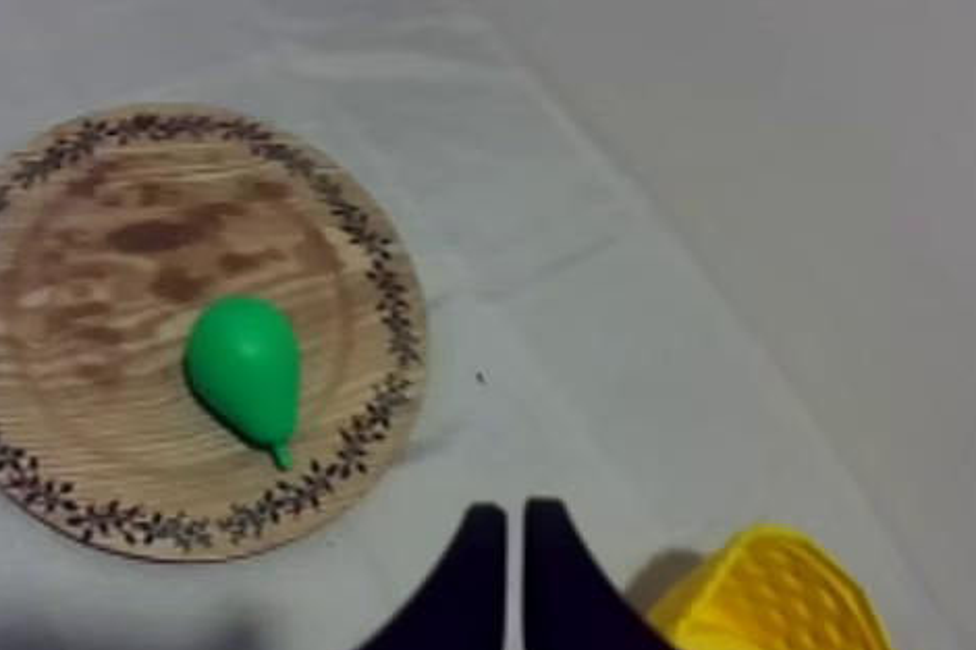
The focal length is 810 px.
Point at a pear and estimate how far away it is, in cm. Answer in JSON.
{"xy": [241, 343], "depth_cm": 38.2}
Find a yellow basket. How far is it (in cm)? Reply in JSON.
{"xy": [765, 615], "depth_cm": 47.9}
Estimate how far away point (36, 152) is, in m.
0.416
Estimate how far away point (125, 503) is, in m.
0.359
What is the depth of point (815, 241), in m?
0.593
